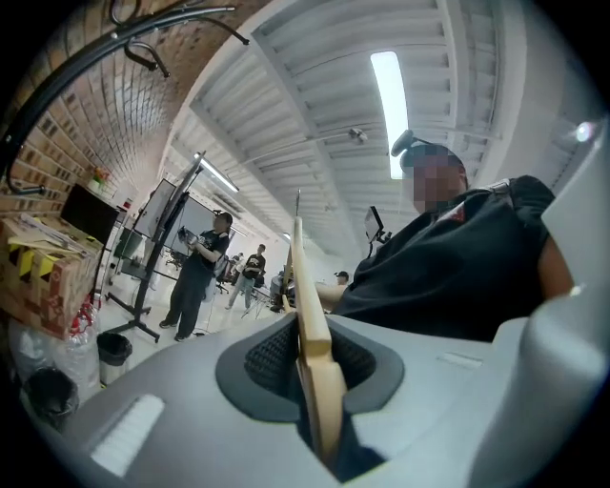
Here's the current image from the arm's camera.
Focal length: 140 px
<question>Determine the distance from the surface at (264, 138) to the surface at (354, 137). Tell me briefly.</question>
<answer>Just about 1.42 meters.</answer>
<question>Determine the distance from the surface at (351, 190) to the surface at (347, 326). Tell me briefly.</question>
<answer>Just about 2.46 meters.</answer>
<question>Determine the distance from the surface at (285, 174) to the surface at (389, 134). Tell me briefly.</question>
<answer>Just about 1.88 meters.</answer>
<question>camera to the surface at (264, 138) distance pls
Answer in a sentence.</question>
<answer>I'd estimate 1.85 meters.</answer>
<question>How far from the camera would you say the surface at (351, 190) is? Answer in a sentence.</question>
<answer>The depth is 2.23 meters.</answer>
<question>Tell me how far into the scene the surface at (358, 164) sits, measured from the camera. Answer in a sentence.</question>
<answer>It's 1.75 meters away.</answer>
